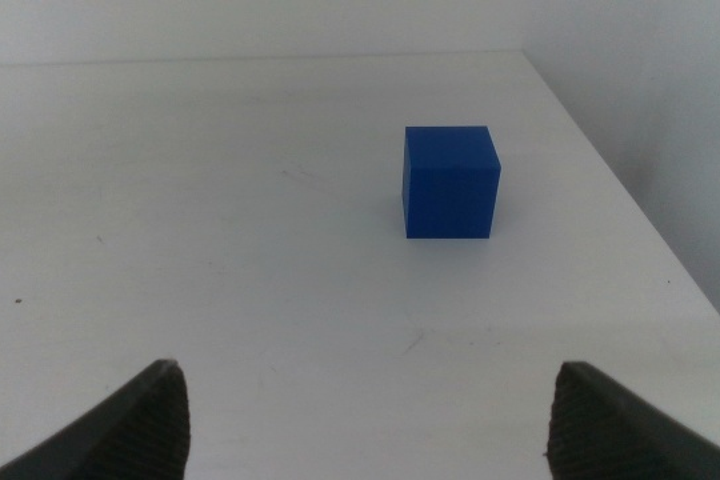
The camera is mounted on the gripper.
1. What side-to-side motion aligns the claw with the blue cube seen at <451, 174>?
right 5.6 centimetres
